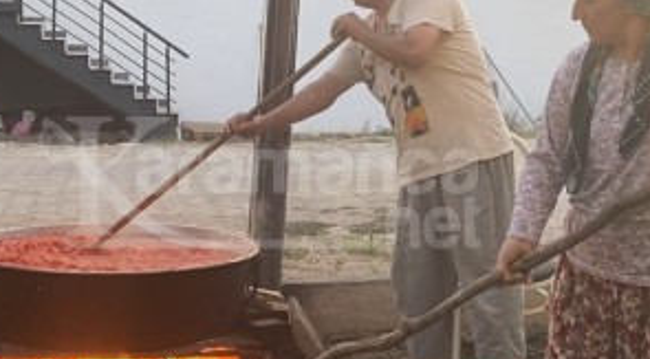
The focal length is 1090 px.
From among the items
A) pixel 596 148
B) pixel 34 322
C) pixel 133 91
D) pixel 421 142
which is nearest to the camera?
pixel 596 148

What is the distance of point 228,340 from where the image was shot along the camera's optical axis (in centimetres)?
405

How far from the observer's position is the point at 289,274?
6001 millimetres

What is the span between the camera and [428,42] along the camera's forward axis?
4.13m

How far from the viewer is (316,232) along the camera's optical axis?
769 cm

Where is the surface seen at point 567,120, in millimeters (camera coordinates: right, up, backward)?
(699, 172, -3206)

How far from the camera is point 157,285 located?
12.1 ft

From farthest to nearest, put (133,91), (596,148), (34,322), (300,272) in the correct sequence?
1. (133,91)
2. (300,272)
3. (34,322)
4. (596,148)

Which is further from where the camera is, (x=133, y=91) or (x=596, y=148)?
(x=133, y=91)

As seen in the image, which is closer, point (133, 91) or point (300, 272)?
point (300, 272)

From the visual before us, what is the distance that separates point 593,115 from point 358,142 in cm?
1173

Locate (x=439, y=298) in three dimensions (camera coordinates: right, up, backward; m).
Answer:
(0.47, -0.49, -4.49)

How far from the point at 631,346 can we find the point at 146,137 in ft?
40.3

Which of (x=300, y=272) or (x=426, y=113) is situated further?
(x=300, y=272)

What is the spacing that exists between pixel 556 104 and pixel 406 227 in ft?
4.41

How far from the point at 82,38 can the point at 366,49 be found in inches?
469

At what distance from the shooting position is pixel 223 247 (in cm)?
439

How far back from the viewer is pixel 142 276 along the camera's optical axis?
365 centimetres

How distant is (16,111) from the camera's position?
1551 centimetres

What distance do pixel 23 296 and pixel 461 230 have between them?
1.69m

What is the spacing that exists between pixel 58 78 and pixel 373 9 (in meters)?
11.7

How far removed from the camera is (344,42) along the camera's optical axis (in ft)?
15.4

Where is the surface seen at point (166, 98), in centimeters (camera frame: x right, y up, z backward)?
(-228, 117, -1554)
